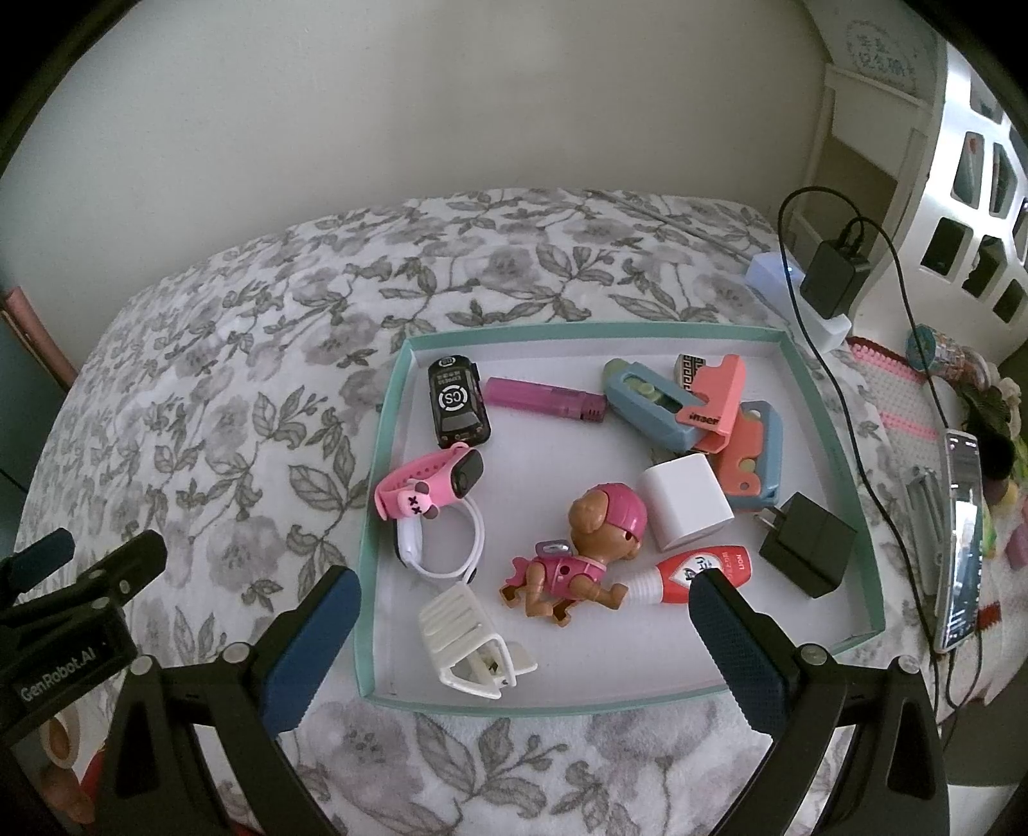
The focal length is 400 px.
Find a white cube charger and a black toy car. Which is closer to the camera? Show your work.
White cube charger: pixel (683, 498), depth ≈ 19.3 cm
Black toy car: pixel (458, 410), depth ≈ 22.9 cm
Comparison: 19.3 < 22.9
Answer: white cube charger
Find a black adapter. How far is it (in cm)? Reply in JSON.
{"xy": [808, 544], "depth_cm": 17.2}
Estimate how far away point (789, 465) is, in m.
0.225
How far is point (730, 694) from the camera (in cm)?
16.3
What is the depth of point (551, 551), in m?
0.183
